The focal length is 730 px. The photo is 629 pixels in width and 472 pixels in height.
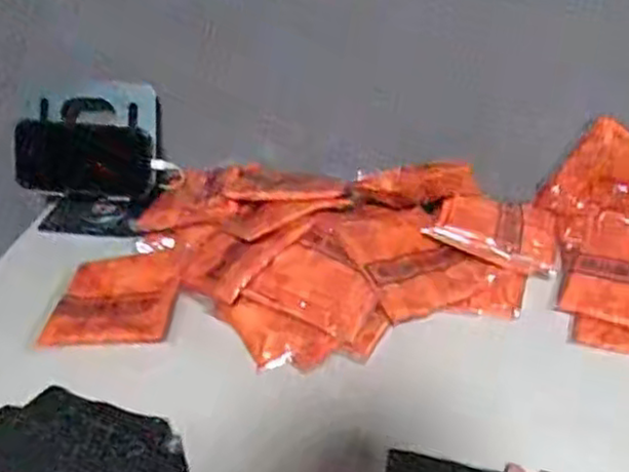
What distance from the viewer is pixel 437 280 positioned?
2.327 ft

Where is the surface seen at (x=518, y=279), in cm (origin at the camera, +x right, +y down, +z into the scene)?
(20.8, 4.4, 72.8)

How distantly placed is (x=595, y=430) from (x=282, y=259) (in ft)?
1.06

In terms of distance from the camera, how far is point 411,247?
0.73m

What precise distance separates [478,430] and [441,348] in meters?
0.08

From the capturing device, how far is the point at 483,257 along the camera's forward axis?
0.74 m

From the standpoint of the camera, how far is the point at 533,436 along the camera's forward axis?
639 mm

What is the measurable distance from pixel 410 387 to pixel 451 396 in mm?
38

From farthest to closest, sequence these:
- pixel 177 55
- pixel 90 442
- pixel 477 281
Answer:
pixel 177 55
pixel 477 281
pixel 90 442

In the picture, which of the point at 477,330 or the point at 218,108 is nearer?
the point at 477,330

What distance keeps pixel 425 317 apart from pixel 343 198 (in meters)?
0.16

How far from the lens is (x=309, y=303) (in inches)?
26.48

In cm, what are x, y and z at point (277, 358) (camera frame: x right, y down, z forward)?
(-3.3, 11.0, 65.4)

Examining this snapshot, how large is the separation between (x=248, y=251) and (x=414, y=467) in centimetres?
25.1

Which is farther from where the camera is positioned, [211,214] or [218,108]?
[218,108]

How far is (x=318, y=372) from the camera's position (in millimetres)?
652

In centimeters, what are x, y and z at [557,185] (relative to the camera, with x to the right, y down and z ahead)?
(26.2, -5.5, 77.0)

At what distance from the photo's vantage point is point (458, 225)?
2.451ft

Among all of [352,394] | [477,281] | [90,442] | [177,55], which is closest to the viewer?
[90,442]

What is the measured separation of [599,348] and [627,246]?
110 millimetres

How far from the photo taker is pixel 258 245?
697mm

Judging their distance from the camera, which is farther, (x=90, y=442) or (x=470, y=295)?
(x=470, y=295)

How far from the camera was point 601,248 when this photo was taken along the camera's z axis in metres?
0.70
